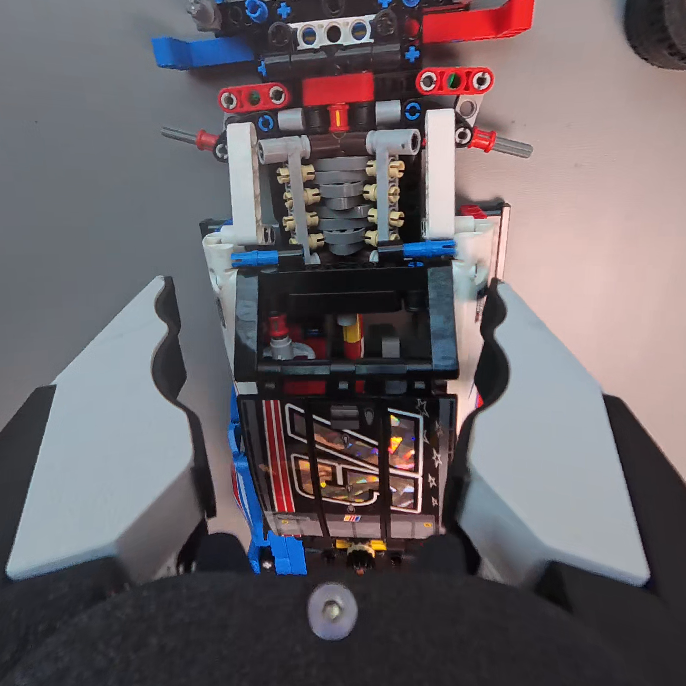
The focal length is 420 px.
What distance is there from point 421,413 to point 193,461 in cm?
8.5

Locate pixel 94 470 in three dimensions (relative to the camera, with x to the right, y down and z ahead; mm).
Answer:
(-41, 21, 71)

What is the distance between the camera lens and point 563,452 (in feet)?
0.249

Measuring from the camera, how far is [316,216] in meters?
0.145

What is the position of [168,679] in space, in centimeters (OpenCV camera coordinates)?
(-1.8, 3.5, 4.7)

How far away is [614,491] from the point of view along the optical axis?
7.0 cm

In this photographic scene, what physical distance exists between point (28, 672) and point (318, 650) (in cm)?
3.1

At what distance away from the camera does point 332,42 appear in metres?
0.124

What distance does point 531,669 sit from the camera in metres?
0.048

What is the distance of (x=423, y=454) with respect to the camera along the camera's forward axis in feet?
0.490

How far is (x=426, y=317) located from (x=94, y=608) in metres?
0.114

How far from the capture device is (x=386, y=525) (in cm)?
16.9

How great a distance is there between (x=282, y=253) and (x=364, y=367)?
0.151 ft

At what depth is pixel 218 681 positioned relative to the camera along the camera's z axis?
0.153ft

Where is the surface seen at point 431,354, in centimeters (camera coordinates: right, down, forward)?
(2.8, 0.3, 13.6)

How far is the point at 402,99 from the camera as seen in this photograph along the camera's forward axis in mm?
134
